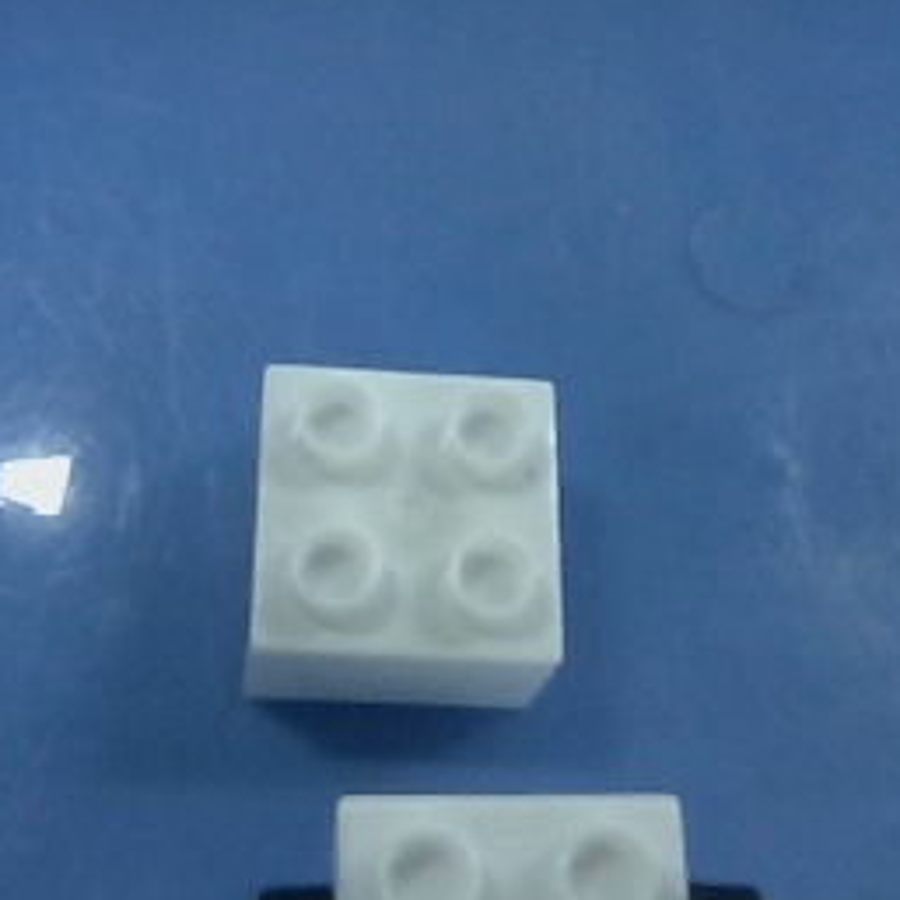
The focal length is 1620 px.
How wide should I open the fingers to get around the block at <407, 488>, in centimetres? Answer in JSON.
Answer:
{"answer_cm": 3.1}
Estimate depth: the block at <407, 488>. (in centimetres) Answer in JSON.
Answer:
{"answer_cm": 16.9}
